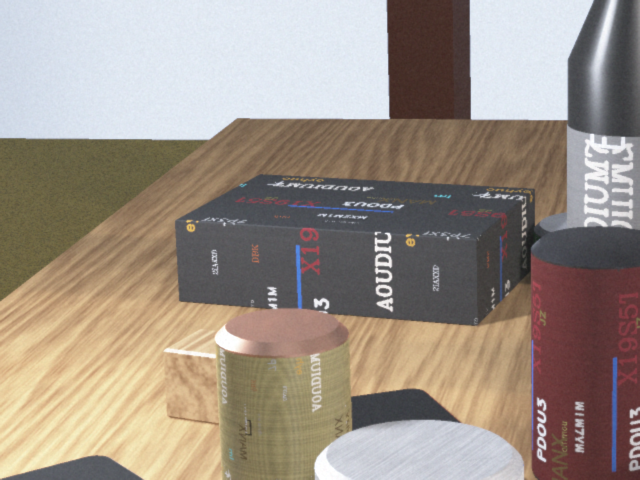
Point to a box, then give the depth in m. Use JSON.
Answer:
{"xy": [358, 247], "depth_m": 1.149}

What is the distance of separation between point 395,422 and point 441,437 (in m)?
0.02

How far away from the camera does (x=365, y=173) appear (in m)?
1.58

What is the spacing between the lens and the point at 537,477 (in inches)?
34.46

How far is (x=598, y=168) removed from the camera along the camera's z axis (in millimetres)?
966

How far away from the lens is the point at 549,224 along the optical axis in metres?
1.24

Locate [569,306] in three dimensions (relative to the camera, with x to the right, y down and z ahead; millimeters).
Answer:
(117, 31, 835)

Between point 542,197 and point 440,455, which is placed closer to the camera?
point 440,455

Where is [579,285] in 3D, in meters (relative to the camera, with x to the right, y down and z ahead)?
(0.121, 0.021, 0.830)

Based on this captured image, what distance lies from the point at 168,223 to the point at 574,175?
1.684ft

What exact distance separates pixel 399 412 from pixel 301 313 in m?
0.26

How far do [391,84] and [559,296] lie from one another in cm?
271.6

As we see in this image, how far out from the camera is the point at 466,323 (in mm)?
1135

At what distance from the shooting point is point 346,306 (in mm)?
1163

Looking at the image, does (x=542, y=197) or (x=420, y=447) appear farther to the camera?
(x=542, y=197)

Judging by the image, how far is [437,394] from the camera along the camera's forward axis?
101.2 centimetres

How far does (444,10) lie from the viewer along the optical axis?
3473 millimetres

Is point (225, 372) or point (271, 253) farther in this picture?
point (271, 253)
